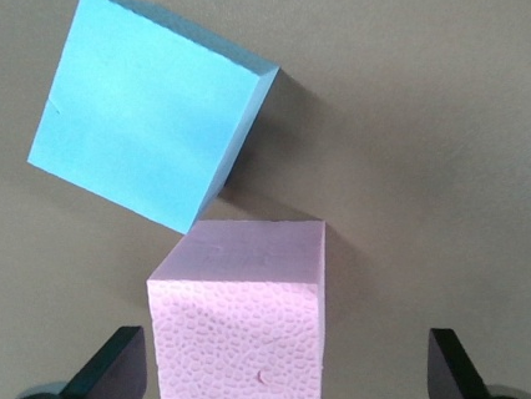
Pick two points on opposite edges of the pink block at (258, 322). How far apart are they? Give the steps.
Real size: about 6.1 cm
Opposite edges: (152, 321), (323, 323)
Size in the image = sqrt((323 - 152)^2 + (323 - 321)^2) = 171 px
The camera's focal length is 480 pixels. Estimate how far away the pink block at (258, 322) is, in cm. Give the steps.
Distance = focal length * real size / size in the image = 480 * 6.1 / 171 = 17.1 cm
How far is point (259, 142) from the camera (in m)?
0.217
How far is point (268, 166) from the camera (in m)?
0.220
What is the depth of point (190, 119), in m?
0.155
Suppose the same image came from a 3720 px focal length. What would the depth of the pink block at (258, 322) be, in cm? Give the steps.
Distance = focal length * real size / size in the image = 3720 * 6.1 / 171 = 132.7 cm
